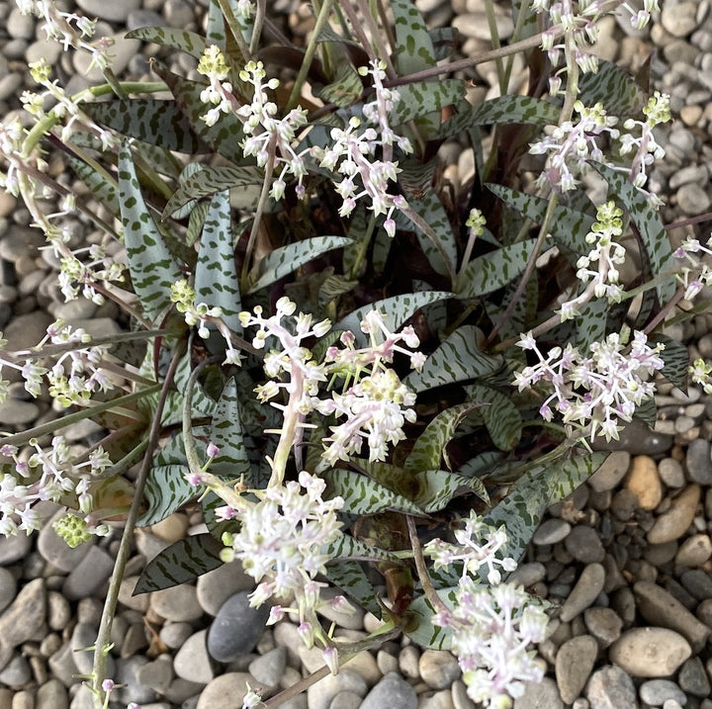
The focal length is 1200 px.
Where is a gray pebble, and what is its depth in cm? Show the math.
Pixel: (235, 628)
Opposite edges: (216, 659), (248, 593)
Apparent size = √((248 - 216)² + (659 - 593)²) = 73 px
True size ≈ 3.1 cm
Depth = focal length · true size / apparent size = 1200 · 3.1 / 73 = 51.0 cm
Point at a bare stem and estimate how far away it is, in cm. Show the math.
Pixel: (125, 542)
Opposite edges: (95, 705), (175, 352)
Apparent size = √((175 - 95)² + (705 - 352)²) = 362 px
True size ≈ 11.2 cm
Depth = focal length · true size / apparent size = 1200 · 11.2 / 362 = 37.1 cm
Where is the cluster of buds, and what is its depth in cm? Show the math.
Pixel: (489, 617)
Opposite edges: (465, 520), (510, 704)
Apparent size = √((510 - 465)² + (704 - 520)²) = 189 px
True size ≈ 4.9 cm
Depth = focal length · true size / apparent size = 1200 · 4.9 / 189 = 31.1 cm
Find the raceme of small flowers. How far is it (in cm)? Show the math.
Pixel: (287, 548)
Opposite edges: (281, 487), (307, 645)
Apparent size = √((307 - 281)² + (645 - 487)²) = 160 px
True size ≈ 4.0 cm
Depth = focal length · true size / apparent size = 1200 · 4.0 / 160 = 30.0 cm
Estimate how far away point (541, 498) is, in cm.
42.4
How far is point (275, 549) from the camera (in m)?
0.295
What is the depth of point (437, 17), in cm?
64.5
